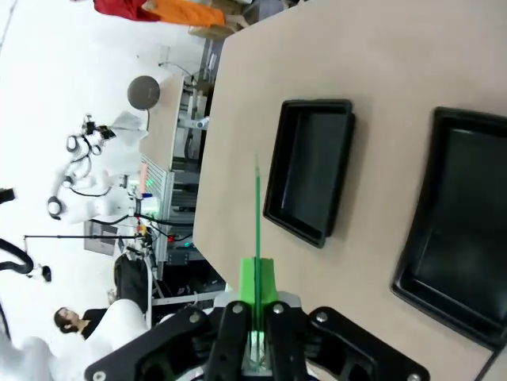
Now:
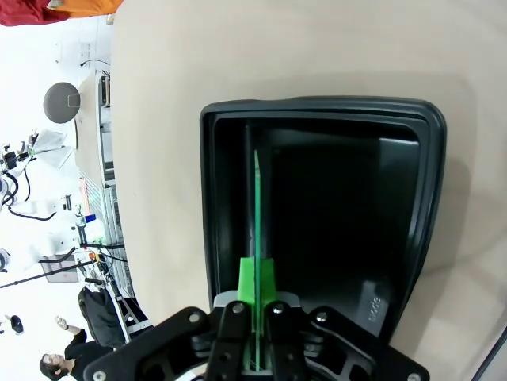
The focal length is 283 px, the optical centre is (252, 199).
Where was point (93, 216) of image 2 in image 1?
[150, 194]
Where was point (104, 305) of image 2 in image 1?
[139, 272]
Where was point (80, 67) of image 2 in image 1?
[158, 67]
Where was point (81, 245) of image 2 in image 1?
[134, 214]
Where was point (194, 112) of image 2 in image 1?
[275, 107]
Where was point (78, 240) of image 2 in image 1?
[134, 209]
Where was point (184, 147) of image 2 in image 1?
[266, 124]
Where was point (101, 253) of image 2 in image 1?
[150, 226]
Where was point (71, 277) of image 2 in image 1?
[107, 248]
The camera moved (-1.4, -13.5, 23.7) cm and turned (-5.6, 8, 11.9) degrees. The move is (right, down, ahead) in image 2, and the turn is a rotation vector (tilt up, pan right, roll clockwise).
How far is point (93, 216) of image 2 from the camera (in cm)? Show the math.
Match in image 1: (150, 194)
Lens distortion: too large to triangulate
Depth ≈ 153.9 cm
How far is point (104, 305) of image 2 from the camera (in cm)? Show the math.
Match in image 1: (139, 272)
Lens distortion: too large to triangulate
Depth ≈ 143.4 cm
